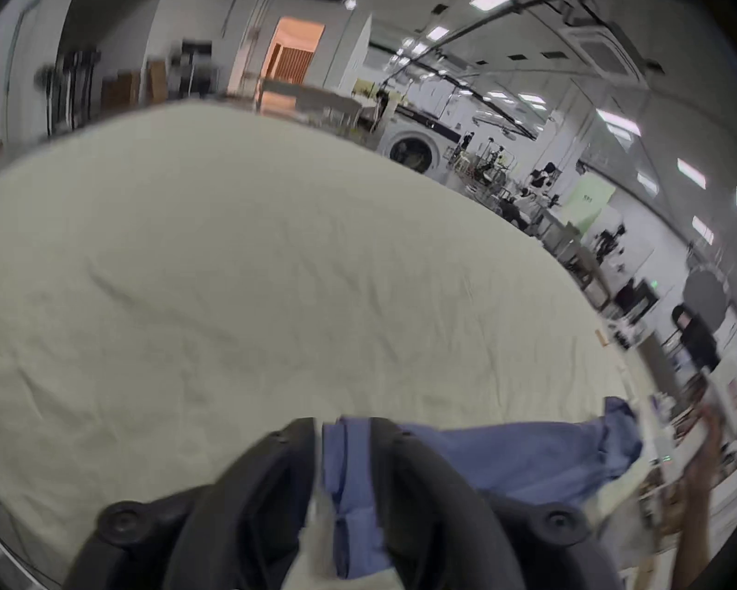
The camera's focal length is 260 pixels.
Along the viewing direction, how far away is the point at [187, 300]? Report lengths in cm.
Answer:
18.4 centimeters
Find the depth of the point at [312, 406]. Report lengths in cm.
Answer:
17.8 centimeters
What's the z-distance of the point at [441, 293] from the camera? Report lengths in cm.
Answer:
36.8 centimeters
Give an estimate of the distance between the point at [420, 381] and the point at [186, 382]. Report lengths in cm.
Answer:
20.3 centimeters
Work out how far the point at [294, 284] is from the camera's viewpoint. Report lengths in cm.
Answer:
25.4 centimeters
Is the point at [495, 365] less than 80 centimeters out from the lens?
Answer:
Yes
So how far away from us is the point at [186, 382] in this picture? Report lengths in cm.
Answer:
14.2 centimeters
